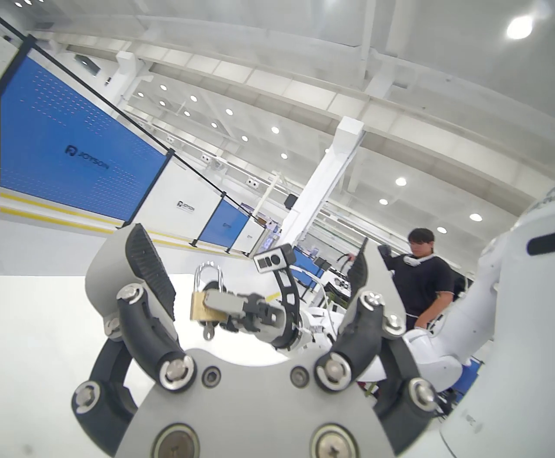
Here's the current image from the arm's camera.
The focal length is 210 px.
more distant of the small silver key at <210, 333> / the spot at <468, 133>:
the spot at <468, 133>
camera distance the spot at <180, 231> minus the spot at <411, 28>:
-1.73 metres
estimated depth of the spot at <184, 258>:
2.92 metres
